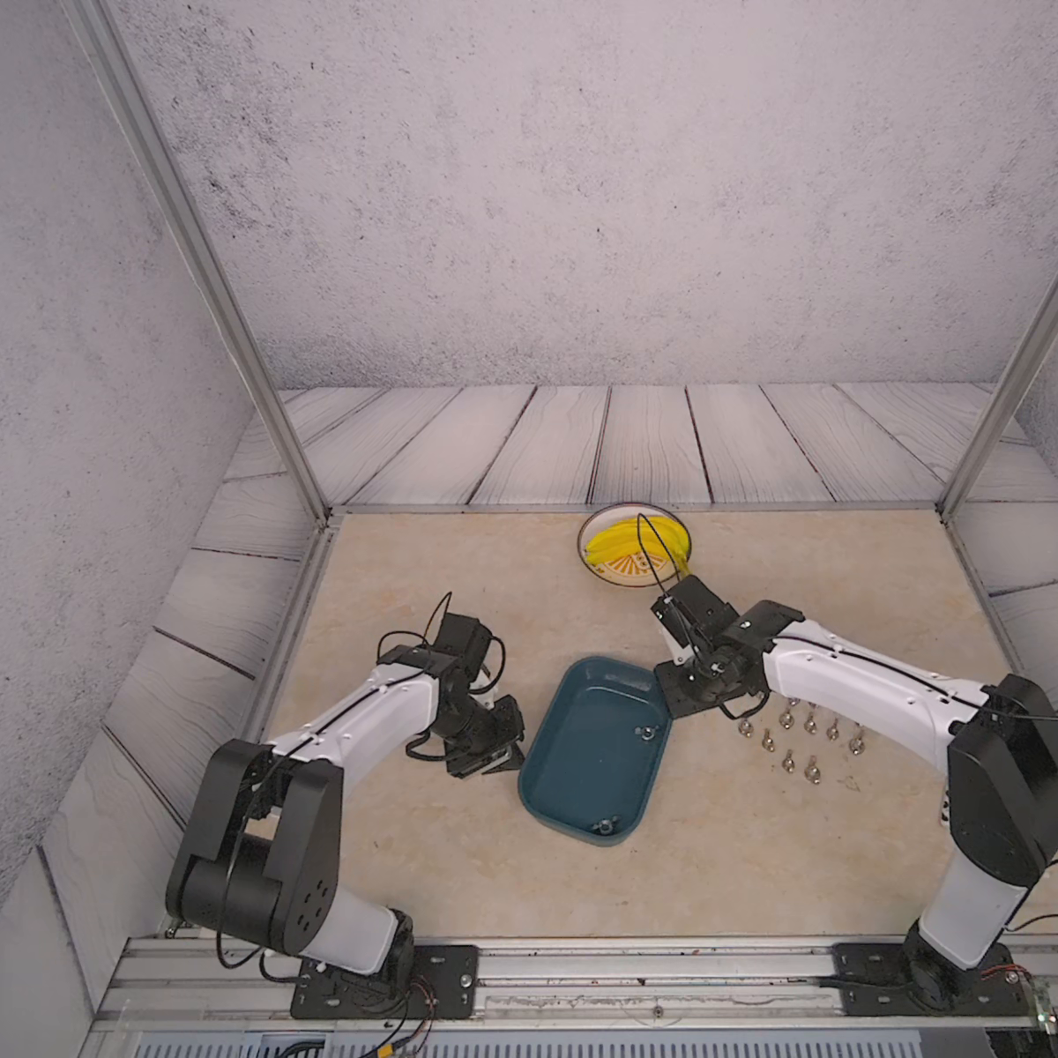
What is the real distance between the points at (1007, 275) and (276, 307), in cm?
105.0
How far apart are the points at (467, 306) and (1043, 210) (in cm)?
78.9
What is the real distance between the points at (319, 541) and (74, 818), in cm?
62.8
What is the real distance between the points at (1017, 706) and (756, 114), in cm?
72.0
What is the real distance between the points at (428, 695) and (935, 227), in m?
0.88
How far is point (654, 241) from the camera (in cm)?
91.1
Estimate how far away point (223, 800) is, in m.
0.46
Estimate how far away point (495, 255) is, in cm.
92.6
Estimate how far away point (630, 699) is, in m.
0.98
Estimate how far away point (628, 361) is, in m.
1.05
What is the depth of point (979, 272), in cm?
94.0
